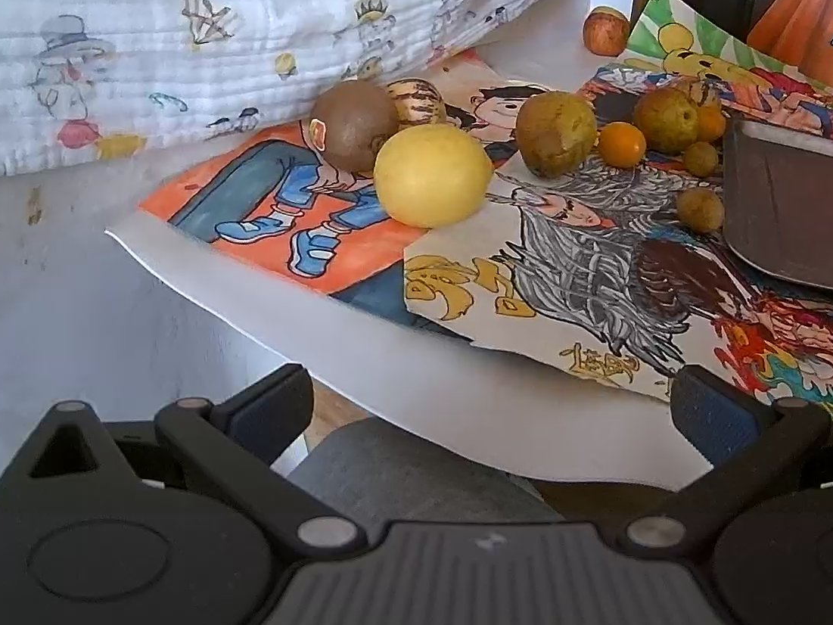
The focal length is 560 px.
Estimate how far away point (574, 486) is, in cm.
17.8
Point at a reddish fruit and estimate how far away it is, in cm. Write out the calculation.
Location: (605, 32)
Edges: (582, 25), (627, 38)
Size in the image = sqrt((627 - 582)^2 + (38 - 25)^2) = 47 px
Real size ≈ 6.2 cm
Distance = focal length * real size / size in the image = 560 * 6.2 / 47 = 73.9 cm
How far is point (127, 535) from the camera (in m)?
0.050
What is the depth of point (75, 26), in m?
0.194
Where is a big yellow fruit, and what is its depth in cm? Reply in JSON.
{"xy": [433, 175], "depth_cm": 27.5}
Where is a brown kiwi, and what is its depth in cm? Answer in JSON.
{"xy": [357, 134], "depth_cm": 32.2}
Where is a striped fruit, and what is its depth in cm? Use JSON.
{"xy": [416, 100], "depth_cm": 35.9}
